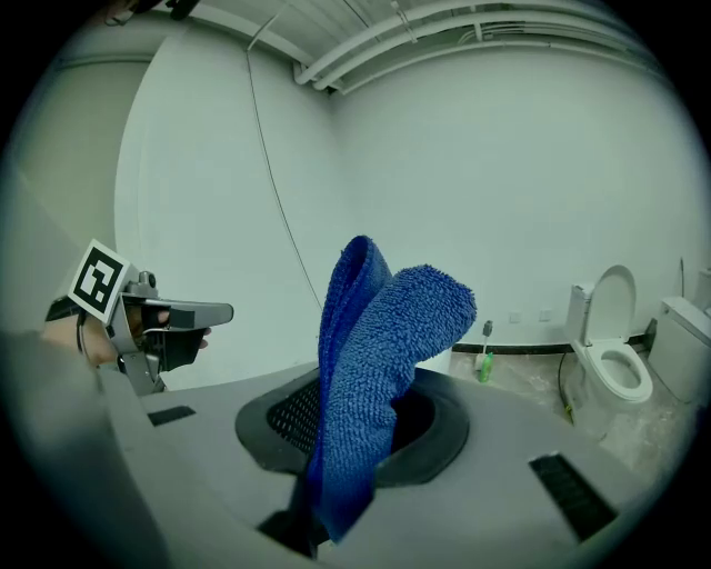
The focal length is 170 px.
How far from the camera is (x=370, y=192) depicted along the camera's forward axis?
138.3 centimetres

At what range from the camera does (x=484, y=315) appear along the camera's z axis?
1.170m

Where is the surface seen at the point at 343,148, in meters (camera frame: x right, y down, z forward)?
(-0.116, -1.272, 1.353)

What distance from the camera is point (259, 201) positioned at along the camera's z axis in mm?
766

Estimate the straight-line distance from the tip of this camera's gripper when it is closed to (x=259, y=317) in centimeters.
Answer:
81.9

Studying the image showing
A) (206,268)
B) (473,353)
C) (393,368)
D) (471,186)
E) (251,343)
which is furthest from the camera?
(473,353)

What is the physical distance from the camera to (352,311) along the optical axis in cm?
7.9

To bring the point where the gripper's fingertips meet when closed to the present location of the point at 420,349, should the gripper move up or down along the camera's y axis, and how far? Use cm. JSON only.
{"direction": "up", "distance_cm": 2.5}

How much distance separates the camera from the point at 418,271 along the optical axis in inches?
3.20

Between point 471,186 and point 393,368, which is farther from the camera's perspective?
point 471,186

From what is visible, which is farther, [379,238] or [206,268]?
[379,238]

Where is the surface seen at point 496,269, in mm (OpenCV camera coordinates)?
(1053, -92, 1049)

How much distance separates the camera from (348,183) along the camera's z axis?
4.757 ft

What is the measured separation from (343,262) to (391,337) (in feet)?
0.156

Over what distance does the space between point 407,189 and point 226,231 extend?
1273mm

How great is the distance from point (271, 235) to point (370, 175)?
102.7 cm

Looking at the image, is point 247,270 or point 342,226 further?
point 342,226

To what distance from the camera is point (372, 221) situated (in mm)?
1452

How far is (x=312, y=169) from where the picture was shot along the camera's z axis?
3.550 ft

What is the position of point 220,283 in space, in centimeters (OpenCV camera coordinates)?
(-58.8, 0.9, 61.4)

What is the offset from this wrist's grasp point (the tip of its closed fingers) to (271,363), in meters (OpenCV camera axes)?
(-0.444, 0.387, 0.685)

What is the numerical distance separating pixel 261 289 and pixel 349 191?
3.923ft

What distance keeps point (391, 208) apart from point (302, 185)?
0.735 meters

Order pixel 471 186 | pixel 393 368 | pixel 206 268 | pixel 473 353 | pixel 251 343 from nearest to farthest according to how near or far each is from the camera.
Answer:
pixel 393 368 < pixel 206 268 < pixel 251 343 < pixel 471 186 < pixel 473 353

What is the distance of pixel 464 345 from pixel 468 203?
1.183m

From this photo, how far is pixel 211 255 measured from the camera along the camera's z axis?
22.86 inches

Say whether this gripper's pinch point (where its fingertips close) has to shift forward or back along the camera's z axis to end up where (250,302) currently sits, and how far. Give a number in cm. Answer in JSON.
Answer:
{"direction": "forward", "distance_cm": 62.3}
